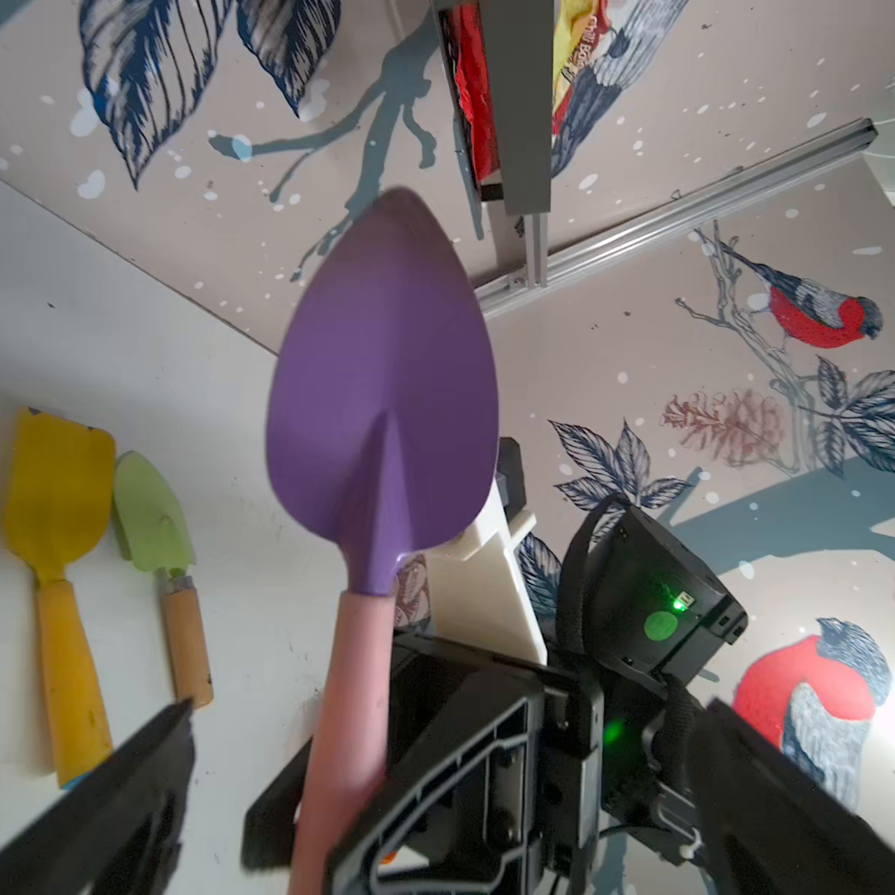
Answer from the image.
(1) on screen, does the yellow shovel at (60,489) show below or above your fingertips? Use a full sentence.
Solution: In the picture, the yellow shovel at (60,489) is above the fingertips.
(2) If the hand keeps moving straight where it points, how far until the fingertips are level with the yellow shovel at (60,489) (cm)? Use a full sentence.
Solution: Only counting the approach direction, the yellow shovel at (60,489) is forward of the fingertip plane by 20.4 cm.
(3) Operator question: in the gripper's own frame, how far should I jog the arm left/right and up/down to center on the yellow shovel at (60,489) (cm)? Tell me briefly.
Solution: You'd move 24.1 cm to the left and 8.0 cm down.
